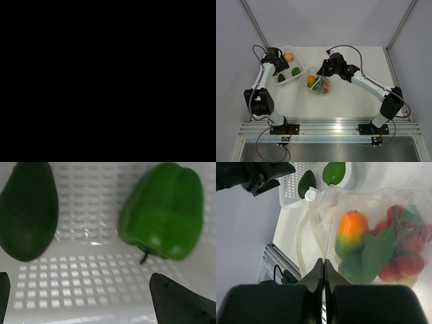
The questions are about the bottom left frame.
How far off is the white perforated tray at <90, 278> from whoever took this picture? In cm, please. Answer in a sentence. Relative to the camera, the white perforated tray at <90, 278> sits at a depth of 25.3 cm.
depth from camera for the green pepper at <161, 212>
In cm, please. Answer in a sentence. Along the camera's viewing axis, the green pepper at <161, 212> is 23.4 cm out.
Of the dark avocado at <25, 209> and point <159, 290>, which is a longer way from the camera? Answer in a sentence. As for the dark avocado at <25, 209> and point <159, 290>, the farther away is the dark avocado at <25, 209>.
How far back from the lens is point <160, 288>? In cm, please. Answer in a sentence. The depth of point <160, 288> is 13.9 cm.
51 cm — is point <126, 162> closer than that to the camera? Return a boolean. True
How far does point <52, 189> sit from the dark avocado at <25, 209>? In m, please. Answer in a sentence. The dark avocado at <25, 209> and point <52, 189> are 0.032 m apart.
